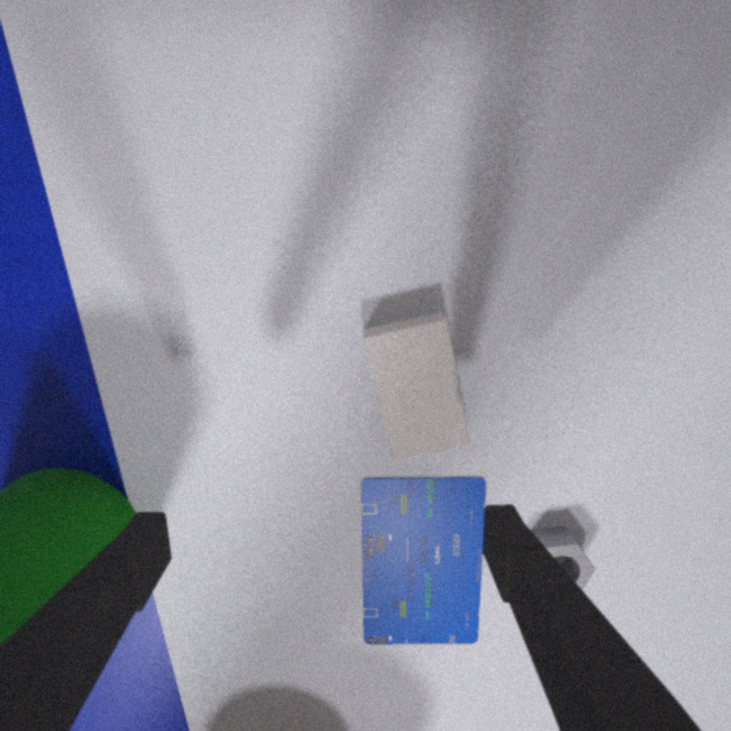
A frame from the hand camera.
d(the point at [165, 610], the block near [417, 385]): 6.4 inches
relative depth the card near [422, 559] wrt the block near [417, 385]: 1.4 inches
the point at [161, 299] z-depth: 7.5 inches
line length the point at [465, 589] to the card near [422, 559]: 1.0 inches
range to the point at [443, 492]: 8.2 inches
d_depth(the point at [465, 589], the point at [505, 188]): 1.6 inches
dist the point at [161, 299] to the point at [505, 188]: 5.4 inches
